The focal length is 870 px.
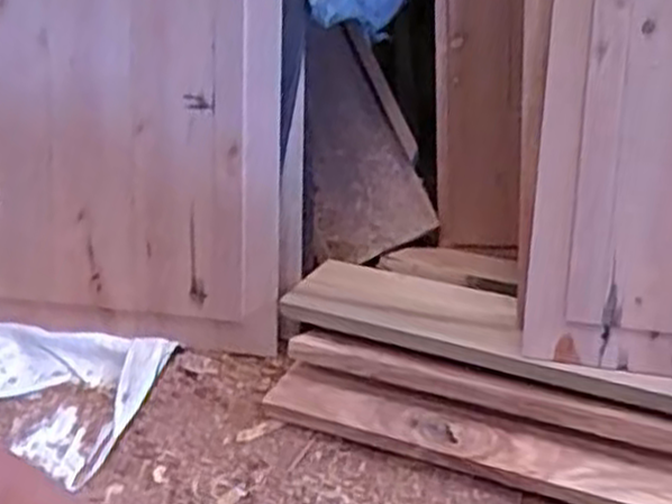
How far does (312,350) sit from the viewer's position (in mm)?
1013

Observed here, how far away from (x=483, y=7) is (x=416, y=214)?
0.940 feet

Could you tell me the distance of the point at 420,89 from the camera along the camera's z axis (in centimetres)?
127.4

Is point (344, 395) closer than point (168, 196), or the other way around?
point (344, 395)

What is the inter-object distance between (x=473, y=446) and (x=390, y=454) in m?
0.091

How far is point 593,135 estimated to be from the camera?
3.141 ft

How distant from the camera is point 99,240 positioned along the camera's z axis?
3.651 feet

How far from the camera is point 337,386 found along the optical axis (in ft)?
3.214

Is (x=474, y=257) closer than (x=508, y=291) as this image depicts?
No

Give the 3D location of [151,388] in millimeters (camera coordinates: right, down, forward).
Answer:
(-218, 162, 1049)

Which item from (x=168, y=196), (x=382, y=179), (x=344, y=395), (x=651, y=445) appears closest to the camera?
(x=651, y=445)

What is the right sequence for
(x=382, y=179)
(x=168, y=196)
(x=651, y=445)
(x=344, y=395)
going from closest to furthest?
(x=651, y=445) → (x=344, y=395) → (x=168, y=196) → (x=382, y=179)

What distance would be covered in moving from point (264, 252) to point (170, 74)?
0.238 metres

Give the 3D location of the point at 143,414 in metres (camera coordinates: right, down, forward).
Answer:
(-0.222, 0.188, 1.026)

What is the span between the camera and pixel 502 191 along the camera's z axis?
46.99 inches

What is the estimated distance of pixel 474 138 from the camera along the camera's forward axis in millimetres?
1194

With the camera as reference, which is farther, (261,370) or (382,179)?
(382,179)

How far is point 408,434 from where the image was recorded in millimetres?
910

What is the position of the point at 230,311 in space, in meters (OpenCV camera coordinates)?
(-0.127, 0.072, 1.070)

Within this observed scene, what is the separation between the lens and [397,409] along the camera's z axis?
3.079ft

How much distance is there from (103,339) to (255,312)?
0.207 m

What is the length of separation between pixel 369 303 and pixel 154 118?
34.4cm

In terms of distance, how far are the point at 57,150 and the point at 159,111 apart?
14.7 centimetres
